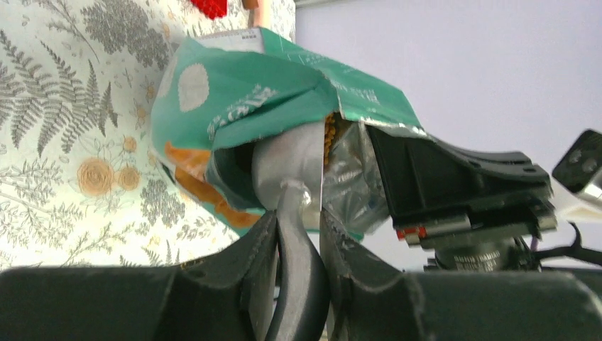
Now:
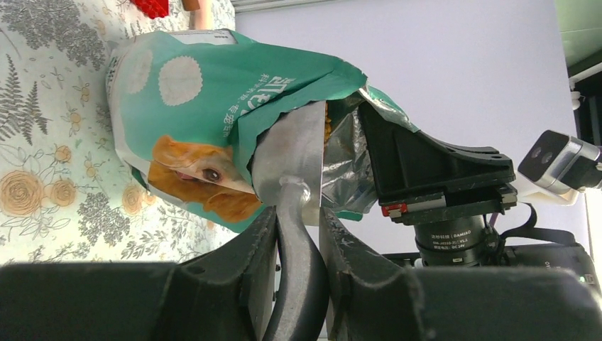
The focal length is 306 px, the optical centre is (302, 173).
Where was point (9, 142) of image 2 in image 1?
[88, 134]
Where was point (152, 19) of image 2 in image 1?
[213, 20]
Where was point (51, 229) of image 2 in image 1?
[118, 209]
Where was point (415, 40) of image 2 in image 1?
[488, 27]
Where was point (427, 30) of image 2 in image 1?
[504, 15]
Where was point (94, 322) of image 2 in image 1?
on the gripper
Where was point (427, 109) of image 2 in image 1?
[497, 103]
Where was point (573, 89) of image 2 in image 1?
out of view
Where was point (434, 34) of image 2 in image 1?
[511, 18]
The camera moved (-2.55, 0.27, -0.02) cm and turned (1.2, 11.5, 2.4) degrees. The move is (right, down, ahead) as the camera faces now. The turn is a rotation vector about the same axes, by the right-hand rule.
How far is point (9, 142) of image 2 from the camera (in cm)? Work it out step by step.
Match in image 1: (88, 134)
Lens distortion: small
Without the rotation = (88, 134) rotated by (-1.2, -11.5, -2.4) degrees = (-21, 146)
Disparity in x = -21 - 9 = -30 px
Pixels from centre = -21 - 302 = -323 px
Depth = (focal length * move right - pixels from centre * move ahead) / disparity = (306 * (-2.55) - (-323) * (-0.02)) / (-30) = (-780.3 - 6.46) / (-30) = -786.76 / (-30) = 26.2 cm
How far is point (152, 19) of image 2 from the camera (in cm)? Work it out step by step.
Match in image 1: (213, 20)
Lens distortion: small
Without the rotation = (213, 20) rotated by (-1.2, -11.5, -2.4) degrees = (136, 21)
Disparity in x = 136 - 152 = -16 px
Pixels from centre = 136 - 302 = -166 px
Depth = (focal length * move right - pixels from centre * move ahead) / disparity = (306 * (-2.55) - (-166) * (-0.02)) / (-16) = (-780.3 - 3.32) / (-16) = -783.62 / (-16) = 49.0 cm
